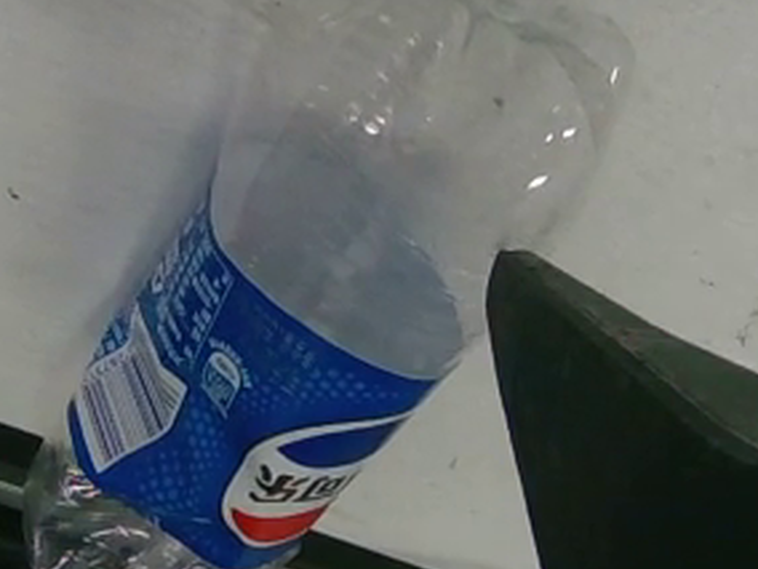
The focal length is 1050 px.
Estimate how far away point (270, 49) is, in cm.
22.2
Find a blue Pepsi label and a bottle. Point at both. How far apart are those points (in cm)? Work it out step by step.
Blue Pepsi label: at (217, 415), depth ≈ 21.3 cm
Bottle: at (423, 105), depth ≈ 22.9 cm
Gap across the image ≈ 7.7 cm
Depth gap = 22.9 - 21.3 = 1.6 cm
Straight-line distance = √(gap across the image² + depth gap²) = √(7.7² + 1.6²) = 7.9 cm
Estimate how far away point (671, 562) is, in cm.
8.6
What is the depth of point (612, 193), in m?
0.241
